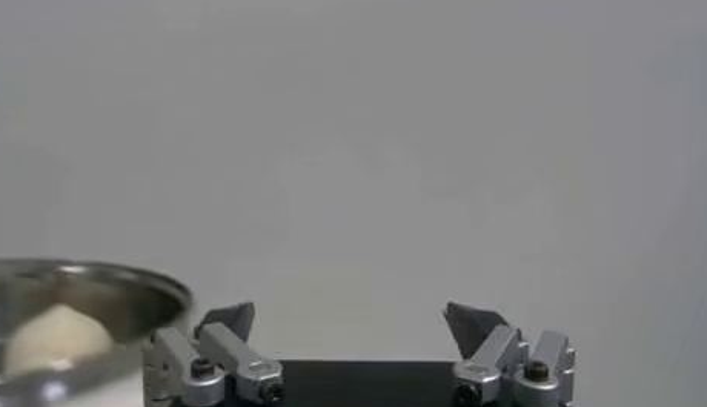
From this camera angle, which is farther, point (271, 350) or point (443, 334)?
point (271, 350)

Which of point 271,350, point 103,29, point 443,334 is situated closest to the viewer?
point 443,334

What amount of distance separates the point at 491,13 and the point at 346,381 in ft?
1.522

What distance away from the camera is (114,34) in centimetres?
69.4

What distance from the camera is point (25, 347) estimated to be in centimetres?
37.6

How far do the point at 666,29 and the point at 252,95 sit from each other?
1.439ft

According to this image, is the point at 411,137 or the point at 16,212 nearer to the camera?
the point at 411,137

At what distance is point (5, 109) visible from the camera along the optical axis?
2.521ft

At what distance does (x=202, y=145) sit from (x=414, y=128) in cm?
28.1

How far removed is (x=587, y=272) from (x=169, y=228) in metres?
0.503

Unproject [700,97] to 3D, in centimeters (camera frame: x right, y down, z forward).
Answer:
(30.3, -9.3, 45.2)

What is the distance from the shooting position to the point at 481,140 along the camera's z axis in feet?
1.703

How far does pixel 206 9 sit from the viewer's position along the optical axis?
2.108 ft

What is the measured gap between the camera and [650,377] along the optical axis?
1.559ft

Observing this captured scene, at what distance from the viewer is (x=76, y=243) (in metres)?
0.724

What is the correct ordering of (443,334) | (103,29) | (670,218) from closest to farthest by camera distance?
(670,218), (443,334), (103,29)

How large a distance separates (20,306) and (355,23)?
1.467 ft

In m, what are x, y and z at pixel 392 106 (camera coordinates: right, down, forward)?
(0.043, -0.107, 0.558)

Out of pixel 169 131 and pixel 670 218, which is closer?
pixel 670 218

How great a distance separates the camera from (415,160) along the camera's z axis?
54.7 centimetres

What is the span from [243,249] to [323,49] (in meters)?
0.263

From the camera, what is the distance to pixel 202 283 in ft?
2.128

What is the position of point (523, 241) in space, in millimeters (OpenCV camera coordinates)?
(168, 38, 508)
